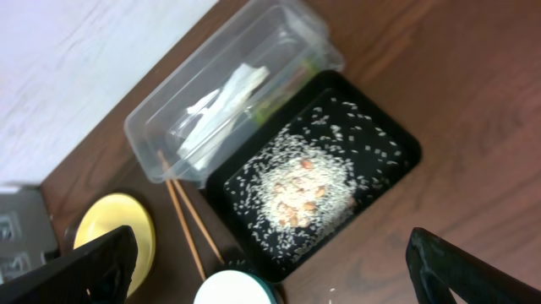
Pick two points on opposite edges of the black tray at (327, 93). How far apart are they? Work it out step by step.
Actual span ≈ 28.7 cm
Edge pixels: (234, 235), (379, 109)
Apparent span = sqrt((379 - 234)^2 + (235 - 109)^2) = 192 px
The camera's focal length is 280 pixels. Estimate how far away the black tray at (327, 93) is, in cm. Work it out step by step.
Depth = focal length * actual span / apparent span = 280 * 28.7 / 192 = 41.9 cm
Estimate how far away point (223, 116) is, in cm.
47.4
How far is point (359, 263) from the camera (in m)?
0.365
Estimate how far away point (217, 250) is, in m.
0.434
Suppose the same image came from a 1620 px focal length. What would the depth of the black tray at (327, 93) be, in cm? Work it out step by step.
Depth = focal length * actual span / apparent span = 1620 * 28.7 / 192 = 242.2 cm
